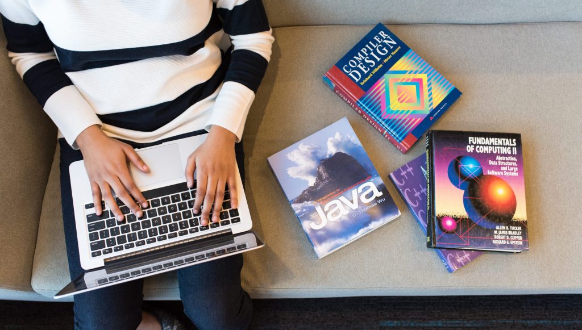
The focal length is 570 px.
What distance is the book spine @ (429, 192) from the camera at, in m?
1.153
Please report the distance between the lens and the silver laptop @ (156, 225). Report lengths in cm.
104.6
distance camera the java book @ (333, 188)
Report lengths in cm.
117.2
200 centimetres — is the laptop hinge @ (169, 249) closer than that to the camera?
Yes
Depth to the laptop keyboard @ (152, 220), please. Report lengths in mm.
1049
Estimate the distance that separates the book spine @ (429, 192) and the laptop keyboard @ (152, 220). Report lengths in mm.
543
